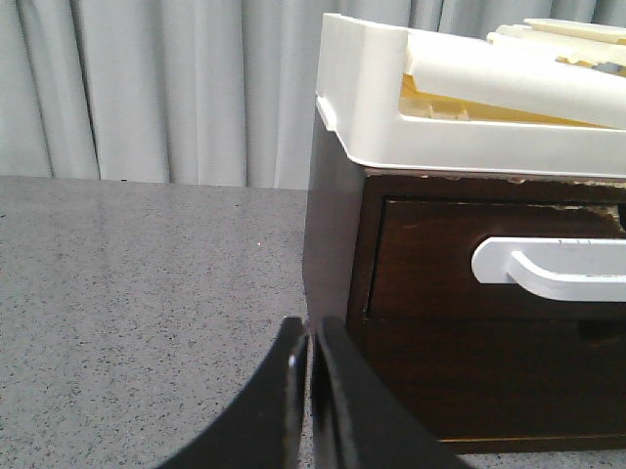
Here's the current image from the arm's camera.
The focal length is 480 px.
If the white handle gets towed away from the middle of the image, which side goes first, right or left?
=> right
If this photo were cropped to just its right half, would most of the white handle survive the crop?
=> yes
